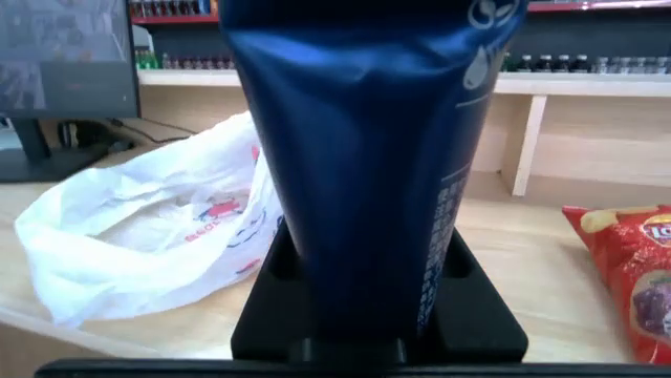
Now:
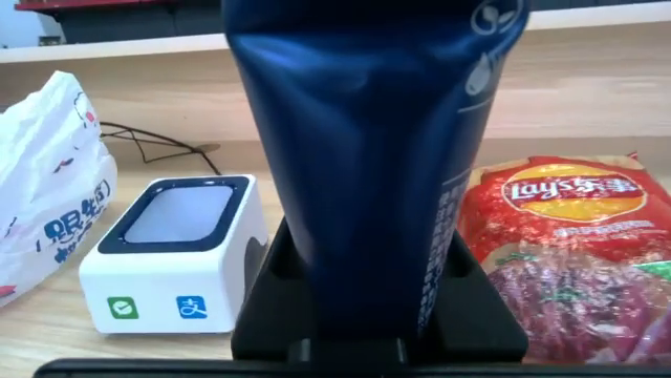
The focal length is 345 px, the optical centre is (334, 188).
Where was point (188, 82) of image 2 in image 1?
hidden
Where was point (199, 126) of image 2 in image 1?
hidden
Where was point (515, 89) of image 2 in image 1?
[616, 141]
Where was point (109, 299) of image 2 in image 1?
hidden
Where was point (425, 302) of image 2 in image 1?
on the gripper
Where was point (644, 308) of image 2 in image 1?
out of view
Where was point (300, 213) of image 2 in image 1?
on the gripper
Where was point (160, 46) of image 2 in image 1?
hidden
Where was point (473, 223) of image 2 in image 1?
[618, 255]
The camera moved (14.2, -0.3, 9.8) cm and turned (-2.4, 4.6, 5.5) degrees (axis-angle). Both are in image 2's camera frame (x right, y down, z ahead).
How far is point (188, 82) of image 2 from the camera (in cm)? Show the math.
In image 1: hidden, so can't triangulate
Depth ≈ 55.1 cm
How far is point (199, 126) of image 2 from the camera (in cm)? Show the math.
In image 1: hidden, so can't triangulate
Depth ≈ 58.7 cm
